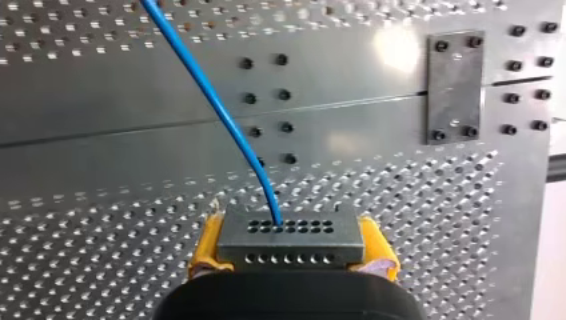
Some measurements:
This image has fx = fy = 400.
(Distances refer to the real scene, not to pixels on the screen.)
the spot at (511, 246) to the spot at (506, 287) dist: 5.1 cm
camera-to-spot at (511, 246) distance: 42.8 cm
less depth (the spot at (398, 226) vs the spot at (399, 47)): the spot at (399, 47)
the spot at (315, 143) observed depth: 37.6 cm
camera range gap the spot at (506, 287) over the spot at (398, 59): 8.6 cm
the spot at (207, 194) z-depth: 38.4 cm
